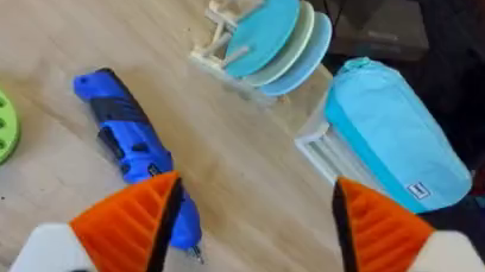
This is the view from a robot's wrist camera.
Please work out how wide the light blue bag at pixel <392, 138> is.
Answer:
0.101 metres.
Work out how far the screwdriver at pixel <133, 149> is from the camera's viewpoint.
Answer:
0.433 metres.
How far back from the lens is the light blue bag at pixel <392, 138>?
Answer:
0.534 metres.
